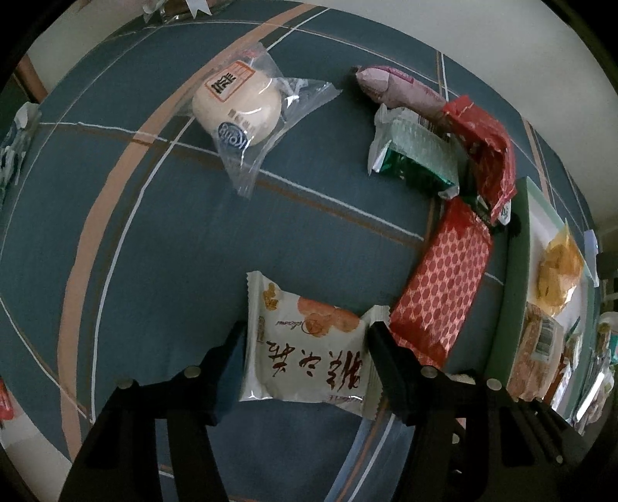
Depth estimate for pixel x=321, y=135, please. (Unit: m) Depth: 0.147 meters.
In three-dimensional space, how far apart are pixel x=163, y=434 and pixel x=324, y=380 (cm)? About 11.5 centimeters, straight-line.
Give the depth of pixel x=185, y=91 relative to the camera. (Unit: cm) It's roughly 14.1 centimeters from the lens.
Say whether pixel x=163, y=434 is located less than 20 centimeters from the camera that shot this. Yes
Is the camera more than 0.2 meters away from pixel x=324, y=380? No
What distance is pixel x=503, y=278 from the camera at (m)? Somewhere near 0.150 meters.
